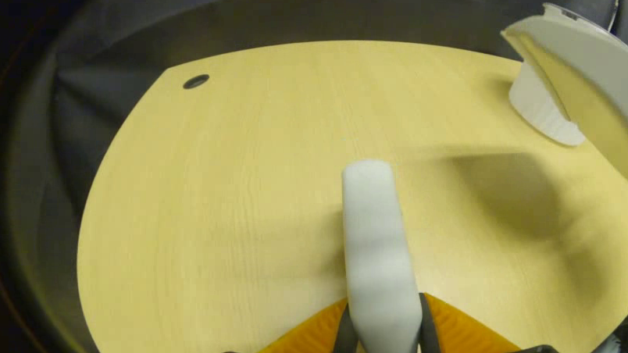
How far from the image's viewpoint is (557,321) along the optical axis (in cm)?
13.7

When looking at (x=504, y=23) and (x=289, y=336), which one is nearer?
(x=289, y=336)

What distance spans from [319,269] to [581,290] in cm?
34.2

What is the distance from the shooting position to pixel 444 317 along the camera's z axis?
9.8 centimetres

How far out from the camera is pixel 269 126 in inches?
14.37

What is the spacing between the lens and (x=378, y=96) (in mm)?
398

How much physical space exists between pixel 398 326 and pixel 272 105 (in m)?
0.384

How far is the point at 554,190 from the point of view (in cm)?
25.3

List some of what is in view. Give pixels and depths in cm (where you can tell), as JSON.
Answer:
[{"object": "pale broom", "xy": [377, 247], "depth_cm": 12.4}, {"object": "wooden table", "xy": [235, 199], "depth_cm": 28.9}, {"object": "cream dustpan", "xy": [609, 106]}, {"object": "white garbage bin", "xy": [543, 115], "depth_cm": 31.7}]

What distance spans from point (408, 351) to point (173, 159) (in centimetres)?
38.7

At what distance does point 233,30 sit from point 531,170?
2.362 ft

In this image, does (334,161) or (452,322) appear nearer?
(452,322)

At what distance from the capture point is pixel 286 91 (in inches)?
16.53

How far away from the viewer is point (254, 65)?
0.503m

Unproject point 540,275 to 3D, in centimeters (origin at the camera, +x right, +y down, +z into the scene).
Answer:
(25.2, 13.3, 18.2)

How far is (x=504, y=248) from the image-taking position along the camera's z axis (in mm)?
214

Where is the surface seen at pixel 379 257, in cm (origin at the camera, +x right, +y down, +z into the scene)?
(3.2, 4.7, 12.1)

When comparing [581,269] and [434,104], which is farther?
[434,104]
